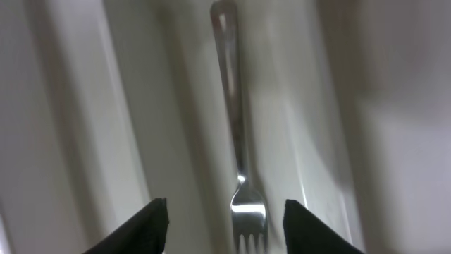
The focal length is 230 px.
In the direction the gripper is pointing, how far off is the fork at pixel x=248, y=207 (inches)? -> 1.9 in
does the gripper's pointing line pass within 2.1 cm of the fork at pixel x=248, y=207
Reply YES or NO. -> NO
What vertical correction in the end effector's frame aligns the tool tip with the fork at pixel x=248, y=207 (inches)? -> down 1.7 in
